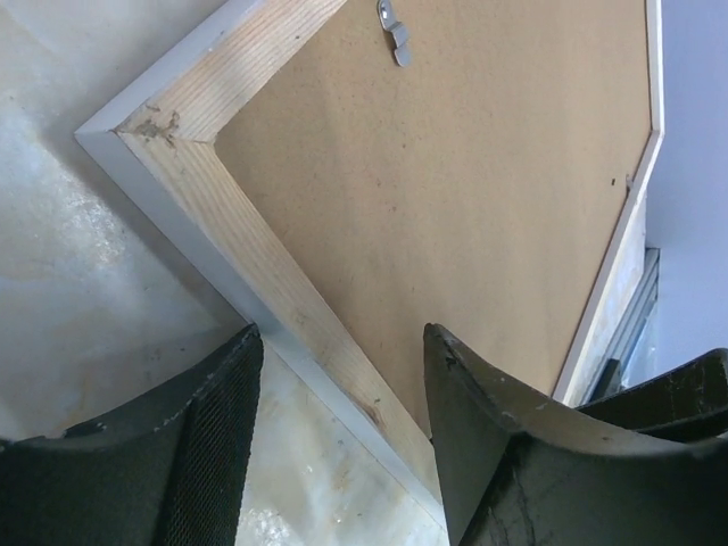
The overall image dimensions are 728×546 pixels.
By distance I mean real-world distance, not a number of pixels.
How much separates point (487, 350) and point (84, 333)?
0.205m

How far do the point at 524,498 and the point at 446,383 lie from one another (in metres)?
0.047

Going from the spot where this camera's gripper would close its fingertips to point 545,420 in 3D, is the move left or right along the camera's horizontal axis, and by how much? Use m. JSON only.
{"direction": "right", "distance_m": 0.036}

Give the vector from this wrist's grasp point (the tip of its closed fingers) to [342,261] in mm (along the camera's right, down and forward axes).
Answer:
(0, -23, 16)

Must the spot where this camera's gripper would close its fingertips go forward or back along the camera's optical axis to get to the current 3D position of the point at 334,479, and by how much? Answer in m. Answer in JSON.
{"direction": "forward", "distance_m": 0.045}

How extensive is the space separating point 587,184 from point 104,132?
35.0 cm

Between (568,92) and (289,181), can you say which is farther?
(568,92)

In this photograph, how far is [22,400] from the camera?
0.103m

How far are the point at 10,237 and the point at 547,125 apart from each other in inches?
11.06

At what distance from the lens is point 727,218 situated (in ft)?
1.966

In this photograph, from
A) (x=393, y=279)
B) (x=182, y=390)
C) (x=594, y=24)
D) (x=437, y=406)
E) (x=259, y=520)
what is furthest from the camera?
(x=594, y=24)

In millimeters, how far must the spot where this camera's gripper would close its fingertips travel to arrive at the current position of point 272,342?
22

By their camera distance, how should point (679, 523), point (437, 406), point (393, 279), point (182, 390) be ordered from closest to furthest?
point (679, 523) → point (182, 390) → point (437, 406) → point (393, 279)

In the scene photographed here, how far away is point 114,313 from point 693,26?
2.030ft

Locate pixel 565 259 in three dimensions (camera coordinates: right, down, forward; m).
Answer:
(0.142, -0.009, 0.353)

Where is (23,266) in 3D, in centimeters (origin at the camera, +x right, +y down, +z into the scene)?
(-7.2, -0.1, 10.0)

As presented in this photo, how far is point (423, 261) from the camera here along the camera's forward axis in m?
0.205

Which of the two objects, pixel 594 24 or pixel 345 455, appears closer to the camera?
pixel 345 455

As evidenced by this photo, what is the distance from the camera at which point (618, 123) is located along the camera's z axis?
1.366 feet

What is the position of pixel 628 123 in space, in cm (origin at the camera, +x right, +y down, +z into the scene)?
(23.4, -13.3, 44.3)

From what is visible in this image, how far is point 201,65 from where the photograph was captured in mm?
108

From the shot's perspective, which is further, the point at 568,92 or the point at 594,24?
the point at 594,24

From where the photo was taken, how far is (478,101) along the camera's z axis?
0.225 metres

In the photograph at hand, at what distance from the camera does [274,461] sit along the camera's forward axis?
166 millimetres

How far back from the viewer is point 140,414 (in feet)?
0.257

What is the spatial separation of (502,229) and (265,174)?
0.528ft

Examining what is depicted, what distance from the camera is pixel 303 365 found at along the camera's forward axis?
0.517 ft
